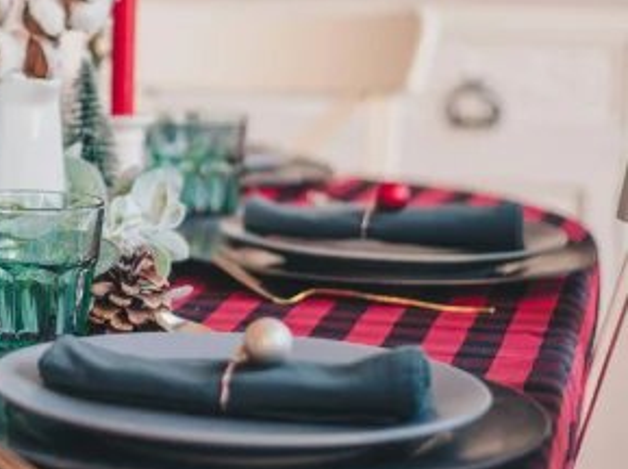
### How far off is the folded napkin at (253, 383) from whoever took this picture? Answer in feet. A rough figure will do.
4 feet

